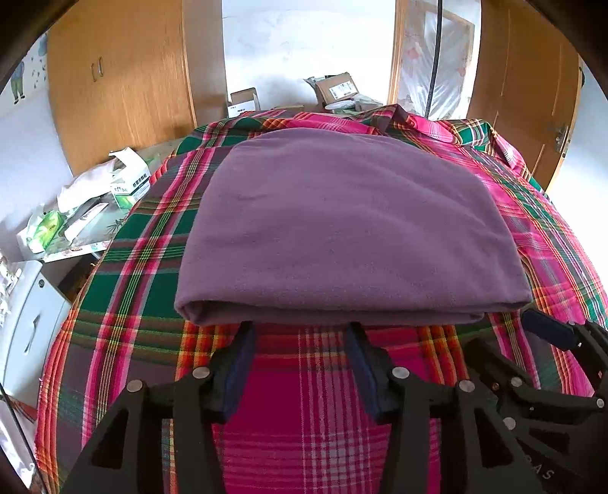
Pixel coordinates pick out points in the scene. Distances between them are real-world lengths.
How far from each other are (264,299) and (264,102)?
1.464 m

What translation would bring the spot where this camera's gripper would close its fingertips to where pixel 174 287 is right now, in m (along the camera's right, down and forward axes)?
(-0.089, -0.020, 0.015)

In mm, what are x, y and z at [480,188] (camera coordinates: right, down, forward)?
(153, -67, 148)

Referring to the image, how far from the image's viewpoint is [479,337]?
119 mm

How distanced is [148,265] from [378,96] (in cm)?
154.5

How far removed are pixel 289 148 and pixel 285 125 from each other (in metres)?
0.218

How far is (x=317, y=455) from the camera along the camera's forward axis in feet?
0.277

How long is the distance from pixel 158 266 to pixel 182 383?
0.121m

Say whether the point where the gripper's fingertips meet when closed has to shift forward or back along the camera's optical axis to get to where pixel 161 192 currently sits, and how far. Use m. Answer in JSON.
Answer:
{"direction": "forward", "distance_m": 0.097}

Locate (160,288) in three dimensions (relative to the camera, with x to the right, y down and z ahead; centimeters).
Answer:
(-10.1, 1.6, 14.4)

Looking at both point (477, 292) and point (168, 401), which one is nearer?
point (168, 401)

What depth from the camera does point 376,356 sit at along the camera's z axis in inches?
3.42

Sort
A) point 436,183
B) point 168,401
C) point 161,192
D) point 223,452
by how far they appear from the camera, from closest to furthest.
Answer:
1. point 168,401
2. point 223,452
3. point 436,183
4. point 161,192

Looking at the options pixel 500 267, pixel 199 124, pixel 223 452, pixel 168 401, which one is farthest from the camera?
pixel 199 124

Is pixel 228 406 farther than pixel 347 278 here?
No

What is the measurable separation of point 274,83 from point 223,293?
1452 millimetres

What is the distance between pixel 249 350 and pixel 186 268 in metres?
0.051

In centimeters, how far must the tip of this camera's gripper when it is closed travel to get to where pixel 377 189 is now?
9.7

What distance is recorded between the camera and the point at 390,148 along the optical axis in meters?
0.178

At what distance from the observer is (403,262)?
0.105m

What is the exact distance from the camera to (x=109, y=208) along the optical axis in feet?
1.443

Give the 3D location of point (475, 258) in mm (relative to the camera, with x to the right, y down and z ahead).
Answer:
(104, -5, 111)

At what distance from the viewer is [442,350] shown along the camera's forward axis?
4.60 inches

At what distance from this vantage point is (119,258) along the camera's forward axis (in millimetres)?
162

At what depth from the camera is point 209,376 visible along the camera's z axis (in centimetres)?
7.3

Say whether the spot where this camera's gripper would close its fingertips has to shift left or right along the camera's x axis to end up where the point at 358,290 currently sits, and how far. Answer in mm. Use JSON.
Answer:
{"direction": "right", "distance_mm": 25}

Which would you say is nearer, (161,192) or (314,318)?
(314,318)
